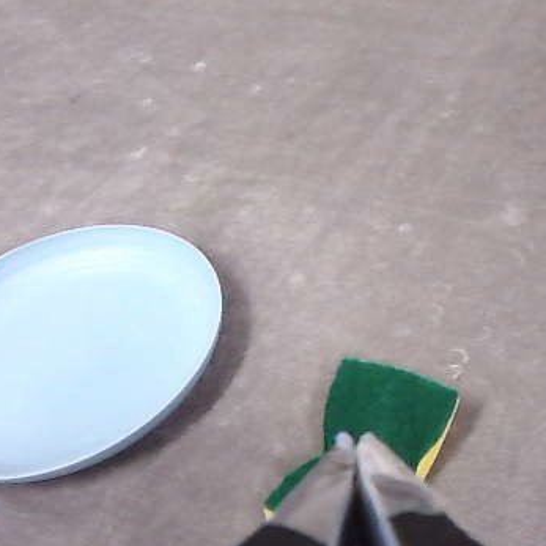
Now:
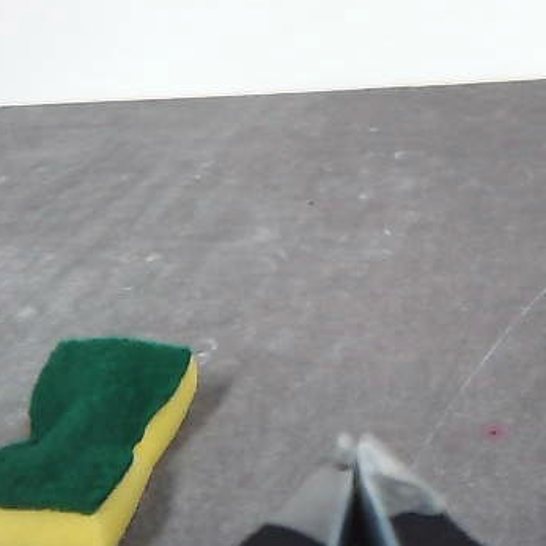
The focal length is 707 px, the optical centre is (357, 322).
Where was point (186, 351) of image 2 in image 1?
[452, 392]
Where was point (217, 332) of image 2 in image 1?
[468, 341]
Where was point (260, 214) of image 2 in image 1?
[509, 184]
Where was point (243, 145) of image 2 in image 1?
[491, 72]
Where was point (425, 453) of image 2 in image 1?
out of view
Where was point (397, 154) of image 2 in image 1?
out of view
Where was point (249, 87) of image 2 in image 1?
out of view
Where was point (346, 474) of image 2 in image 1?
on the gripper
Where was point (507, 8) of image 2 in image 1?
out of view
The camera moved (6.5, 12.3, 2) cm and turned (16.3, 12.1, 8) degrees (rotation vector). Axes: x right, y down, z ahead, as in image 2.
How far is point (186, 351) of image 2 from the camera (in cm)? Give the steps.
Same point in image 1: (452, 392)
Lens distortion: small
Without the rotation = (452, 392) rotated by (-16.3, -12.1, -8) degrees = (327, 601)
Parallax in y = 601 - 351 = 250 px
Pixels from centre = 601 - 322 = 279 px
Depth = (focal length · move down - pixels from centre · move ahead) / parallax = (707 · 12.3 - 279 · 2) / 250 = (8696.1 - 558) / 250 = 8138.1 / 250 = 32.6 cm
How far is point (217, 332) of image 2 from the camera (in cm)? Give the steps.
Same point in image 1: (468, 341)
Lens distortion: small
Without the rotation = (468, 341) rotated by (-16.3, -12.1, -8) degrees = (335, 542)
Parallax in y = 542 - 332 = 210 px
Pixels from centre = 542 - 322 = 220 px
Depth = (focal length · move down - pixels from centre · move ahead) / parallax = (707 · 12.3 - 220 · 2) / 210 = (8696.1 - 440) / 210 = 8256.1 / 210 = 39.3 cm
